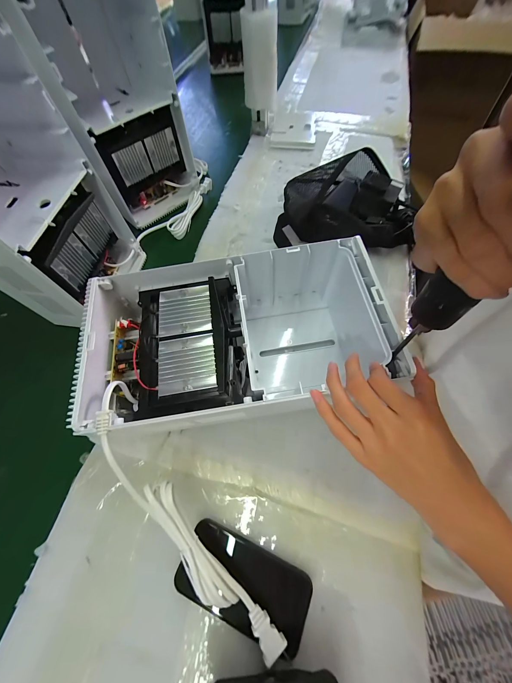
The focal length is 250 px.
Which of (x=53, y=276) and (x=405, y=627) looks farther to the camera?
(x=53, y=276)

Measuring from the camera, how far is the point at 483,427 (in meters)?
0.30

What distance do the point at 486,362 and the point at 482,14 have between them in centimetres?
203.3

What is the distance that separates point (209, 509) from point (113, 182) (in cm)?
61.2

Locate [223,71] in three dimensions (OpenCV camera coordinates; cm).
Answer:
(-20.6, -171.2, 154.0)

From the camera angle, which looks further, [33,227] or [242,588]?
[33,227]

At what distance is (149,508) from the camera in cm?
27.4

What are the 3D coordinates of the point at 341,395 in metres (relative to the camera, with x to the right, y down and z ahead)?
(0.077, 0.049, 0.225)

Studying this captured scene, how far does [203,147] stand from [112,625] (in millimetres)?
1225

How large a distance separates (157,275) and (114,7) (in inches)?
18.96

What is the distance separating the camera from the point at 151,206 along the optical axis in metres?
0.62

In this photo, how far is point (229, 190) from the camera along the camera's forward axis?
2.049 feet

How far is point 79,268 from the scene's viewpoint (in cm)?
41.1

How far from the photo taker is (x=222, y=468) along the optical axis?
34.4 cm

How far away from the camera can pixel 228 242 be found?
0.54 meters

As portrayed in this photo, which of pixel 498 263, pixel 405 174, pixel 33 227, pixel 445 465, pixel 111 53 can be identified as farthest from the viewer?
pixel 405 174

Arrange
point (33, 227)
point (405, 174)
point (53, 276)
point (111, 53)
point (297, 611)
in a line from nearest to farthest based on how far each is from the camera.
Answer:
point (297, 611), point (33, 227), point (53, 276), point (111, 53), point (405, 174)

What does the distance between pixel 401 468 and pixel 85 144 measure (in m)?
0.65

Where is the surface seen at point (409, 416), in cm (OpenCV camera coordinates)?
(12.4, 6.0, 20.1)

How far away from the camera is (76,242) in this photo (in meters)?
0.40

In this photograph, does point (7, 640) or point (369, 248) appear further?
point (369, 248)

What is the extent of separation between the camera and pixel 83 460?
354 millimetres

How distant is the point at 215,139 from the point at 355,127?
0.51 metres
